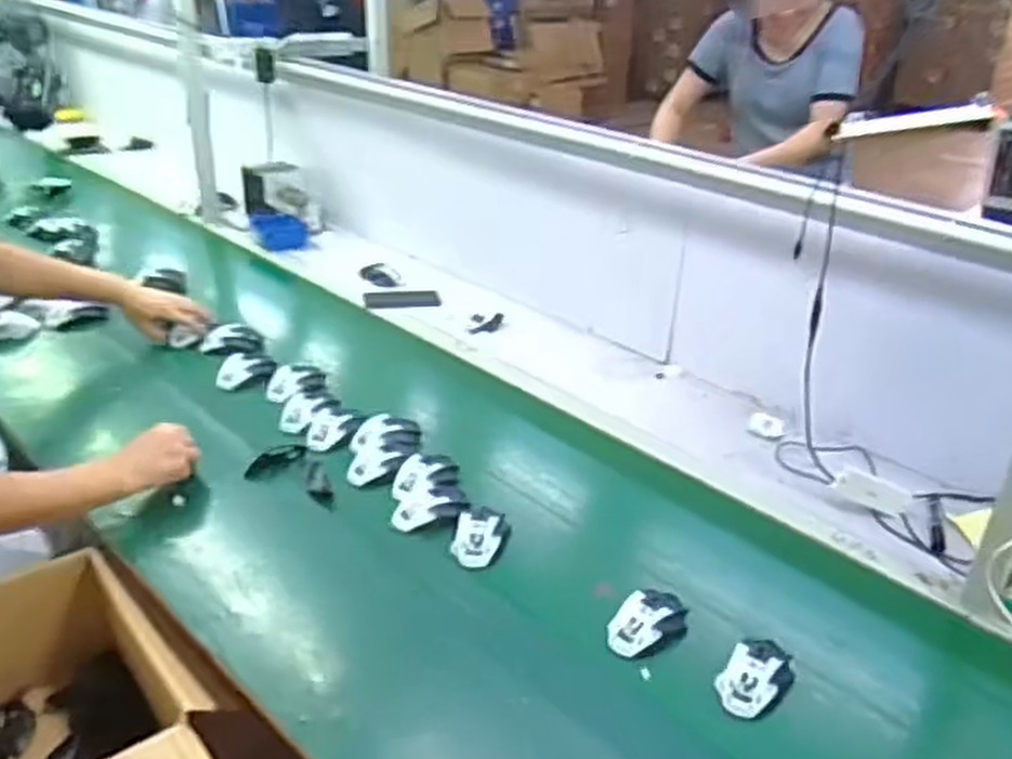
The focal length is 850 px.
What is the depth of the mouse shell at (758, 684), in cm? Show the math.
Opposite edges: (777, 643), (729, 715)
Real span: about 9.8 cm
Span in pixels = sqrt((777 - 729)^2 + (715 - 643)^2) = 87 px
Distance = focal length * real span / span in pixels = 850 * 9.8 / 87 = 95.7 cm
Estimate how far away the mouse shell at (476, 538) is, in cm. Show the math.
Opposite edges: (478, 506), (478, 570)
Real span: about 8.8 cm
Span in pixels = 570 - 506 = 64 px
Distance = focal length * real span / span in pixels = 850 * 8.8 / 64 = 116.9 cm
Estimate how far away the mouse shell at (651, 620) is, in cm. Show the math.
Opposite edges: (606, 626), (687, 626)
Real span: about 9.9 cm
Span in pixels = 687 - 606 = 81 px
Distance = focal length * real span / span in pixels = 850 * 9.9 / 81 = 103.9 cm
